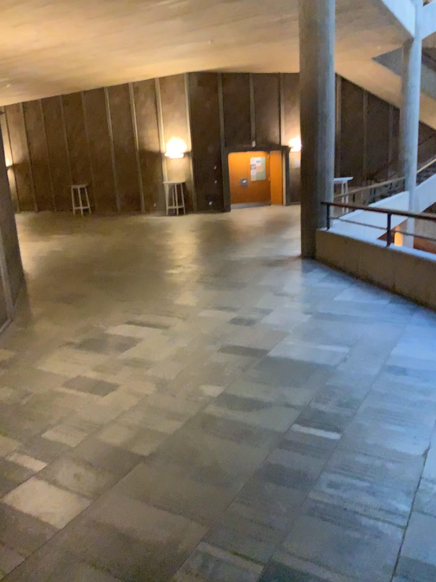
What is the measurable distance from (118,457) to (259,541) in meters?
1.00

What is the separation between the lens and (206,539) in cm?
209

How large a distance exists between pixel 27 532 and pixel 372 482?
164 centimetres

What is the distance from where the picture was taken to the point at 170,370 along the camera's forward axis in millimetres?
3840

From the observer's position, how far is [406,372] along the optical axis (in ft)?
11.7

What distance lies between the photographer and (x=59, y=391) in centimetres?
358

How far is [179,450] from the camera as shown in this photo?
2.75 m

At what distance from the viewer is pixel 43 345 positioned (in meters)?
4.56

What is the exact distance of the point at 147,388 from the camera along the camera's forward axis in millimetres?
3543

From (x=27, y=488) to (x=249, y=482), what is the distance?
1.14m

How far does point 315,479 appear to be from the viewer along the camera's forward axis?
2430mm

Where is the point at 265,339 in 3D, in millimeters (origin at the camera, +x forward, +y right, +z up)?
(4426, 447, -496)

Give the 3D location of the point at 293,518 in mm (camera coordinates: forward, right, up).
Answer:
(2180, 343, -1055)

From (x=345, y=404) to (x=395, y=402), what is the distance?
328 mm

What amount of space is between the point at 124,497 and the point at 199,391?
1171 mm

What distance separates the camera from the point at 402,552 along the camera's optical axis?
1960 mm

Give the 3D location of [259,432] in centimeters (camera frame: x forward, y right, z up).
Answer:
(289, 25, -88)

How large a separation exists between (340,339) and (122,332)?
2098 mm
